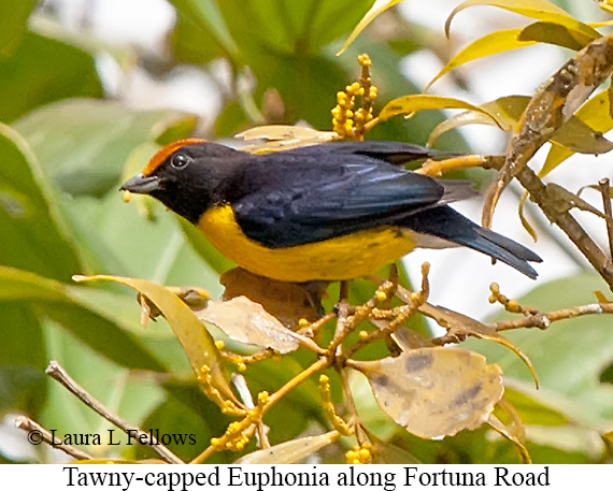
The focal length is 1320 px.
Is the bird @ 317,206's width under 0.7 in?
a: Yes
b: No
=> b
Camera-to-dried brown leaf @ 435,389 range?
a: 10.4 in
b: 1.0 in
c: 2.2 in
d: 4.7 in
=> a
Determine whether the bird @ 317,206 or the dried brown leaf @ 435,389 is larger by longest dimension.
a: the dried brown leaf
b: the bird
=> b
Out of the bird @ 317,206 and the yellow leaf @ 181,329, which is closer in?
a: the bird
b: the yellow leaf
=> b
Looking at the picture, what's the actual width of the dried brown leaf @ 435,389?
=> 0.7 in.
